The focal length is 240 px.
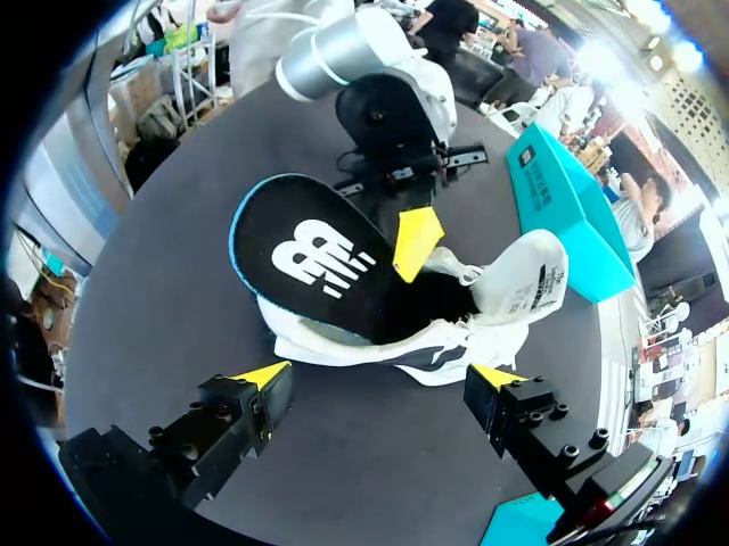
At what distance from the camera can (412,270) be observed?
0.433 ft

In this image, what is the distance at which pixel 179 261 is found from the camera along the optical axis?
20.3cm

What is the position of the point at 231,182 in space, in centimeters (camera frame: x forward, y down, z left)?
(26.0, -13.2, 20.1)

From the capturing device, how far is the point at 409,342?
0.469ft

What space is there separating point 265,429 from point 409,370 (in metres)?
0.173

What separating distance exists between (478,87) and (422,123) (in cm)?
174.7

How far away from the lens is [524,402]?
0.197 feet

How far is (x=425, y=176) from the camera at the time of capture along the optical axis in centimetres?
15.9

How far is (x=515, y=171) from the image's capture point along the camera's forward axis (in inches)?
18.31

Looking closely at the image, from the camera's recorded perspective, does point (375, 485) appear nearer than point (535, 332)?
Yes

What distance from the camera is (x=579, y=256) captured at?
31.4cm

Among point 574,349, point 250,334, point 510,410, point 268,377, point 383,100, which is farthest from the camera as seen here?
point 574,349

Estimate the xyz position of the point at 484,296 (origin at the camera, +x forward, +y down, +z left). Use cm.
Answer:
(18.3, 1.4, -8.5)

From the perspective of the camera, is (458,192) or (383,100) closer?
(383,100)

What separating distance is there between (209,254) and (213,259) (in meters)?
0.011

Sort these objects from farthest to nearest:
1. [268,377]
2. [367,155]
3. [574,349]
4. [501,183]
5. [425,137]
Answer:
[501,183], [574,349], [367,155], [425,137], [268,377]

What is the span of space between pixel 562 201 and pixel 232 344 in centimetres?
50.0

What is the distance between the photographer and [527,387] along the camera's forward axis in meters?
0.069

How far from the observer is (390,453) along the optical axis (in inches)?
7.81

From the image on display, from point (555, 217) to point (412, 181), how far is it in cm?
31.5

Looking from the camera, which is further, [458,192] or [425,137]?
[458,192]

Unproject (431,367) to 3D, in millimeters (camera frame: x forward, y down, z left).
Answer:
(200, 79, -45)

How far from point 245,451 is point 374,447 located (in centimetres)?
18.4
